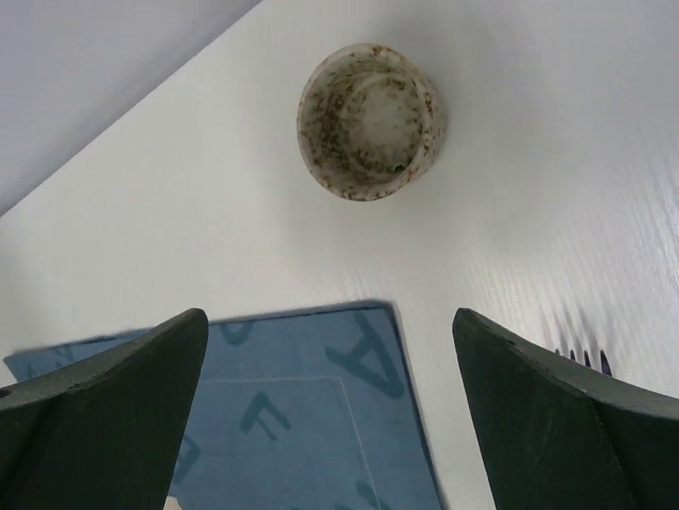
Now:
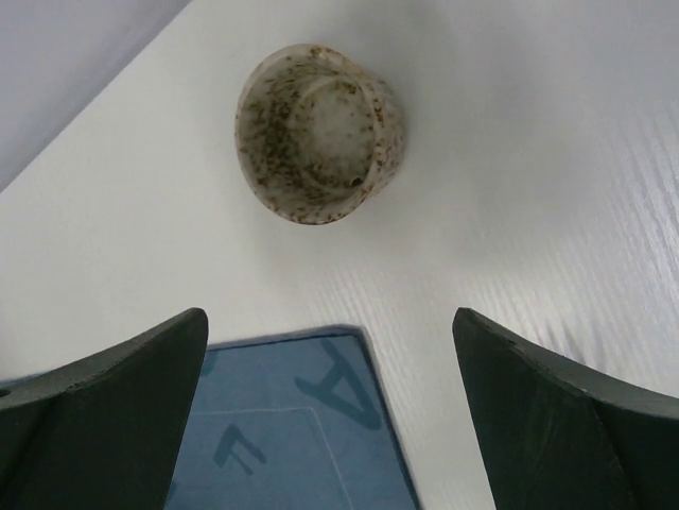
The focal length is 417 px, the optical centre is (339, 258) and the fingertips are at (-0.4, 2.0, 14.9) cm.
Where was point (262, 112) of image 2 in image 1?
[321, 101]
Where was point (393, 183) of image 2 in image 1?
[432, 169]
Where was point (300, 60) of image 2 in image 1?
[362, 57]
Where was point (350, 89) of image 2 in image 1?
[399, 86]
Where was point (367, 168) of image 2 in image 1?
[411, 155]
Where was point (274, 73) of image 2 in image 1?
[337, 68]
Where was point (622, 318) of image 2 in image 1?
[631, 298]
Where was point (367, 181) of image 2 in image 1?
[414, 163]
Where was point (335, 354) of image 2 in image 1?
[366, 326]
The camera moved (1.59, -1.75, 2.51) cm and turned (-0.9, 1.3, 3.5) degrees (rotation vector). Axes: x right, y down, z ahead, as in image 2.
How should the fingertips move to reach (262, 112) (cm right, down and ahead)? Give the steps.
In image 1: (321, 101)
Lens distortion: small
With the camera's turn undone = (321, 101) rotated by (0.9, -1.3, -3.5) degrees = (302, 95)
Parallax in x = 302 - 262 = 40 px
Pixels from centre = 302 - 339 = -37 px
Depth = (focal length * move right - pixels from centre * move ahead) / parallax = (417 * 1.59 - (-37) * 2.51) / 40 = (663.03 - (-92.87)) / 40 = 755.9 / 40 = 18.9 cm
Right of the camera = (x - centre x) * depth / focal length = (262 - 339) * 18.9 / 417 = -3.5 cm
Down from the camera = (y - centre y) * depth / focal length = (112 - 258) * 18.9 / 417 = -6.6 cm
Offset = (right, down, depth) - fingertips = (-3.5, -6.6, 18.9) - (-0.4, 2.0, 14.9) = (-3.1, -8.6, 4.0) cm
Is that point where the fingertips would close? no
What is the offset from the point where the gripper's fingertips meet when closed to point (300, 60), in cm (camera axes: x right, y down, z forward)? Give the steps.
In image 1: (362, 57)
Lens distortion: small
With the camera's turn undone = (362, 57) rotated by (0.9, -1.3, -3.5) degrees = (340, 48)
Parallax in x = 340 - 300 = 40 px
Pixels from centre = 340 - 339 = 1 px
Depth = (focal length * move right - pixels from centre * move ahead) / parallax = (417 * 1.59 - 1 * 2.51) / 40 = (663.03 - 2.51) / 40 = 660.52 / 40 = 16.5 cm
Right of the camera = (x - centre x) * depth / focal length = (300 - 339) * 16.5 / 417 = -1.5 cm
Down from the camera = (y - centre y) * depth / focal length = (60 - 258) * 16.5 / 417 = -7.8 cm
Offset = (right, down, depth) - fingertips = (-1.5, -7.8, 16.5) - (-0.4, 2.0, 14.9) = (-1.1, -9.8, 1.6) cm
Is that point where the fingertips would close? no
